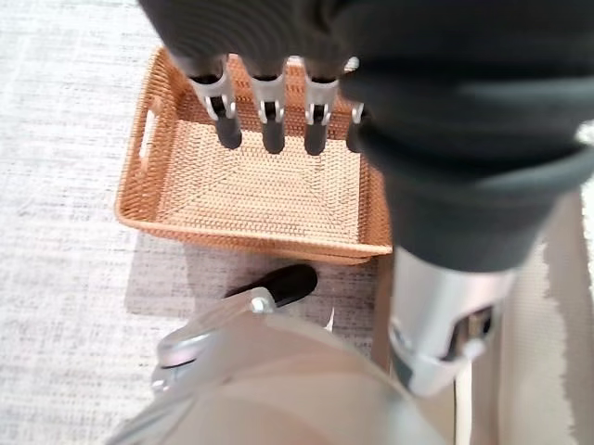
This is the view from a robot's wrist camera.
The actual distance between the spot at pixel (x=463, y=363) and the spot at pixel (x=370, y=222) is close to 18 inches.
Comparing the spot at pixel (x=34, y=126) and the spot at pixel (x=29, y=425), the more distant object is the spot at pixel (x=34, y=126).
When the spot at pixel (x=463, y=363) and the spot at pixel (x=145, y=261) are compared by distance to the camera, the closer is the spot at pixel (x=463, y=363).
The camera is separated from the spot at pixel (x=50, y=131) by 23 inches.
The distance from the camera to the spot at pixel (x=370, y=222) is 21 inches.
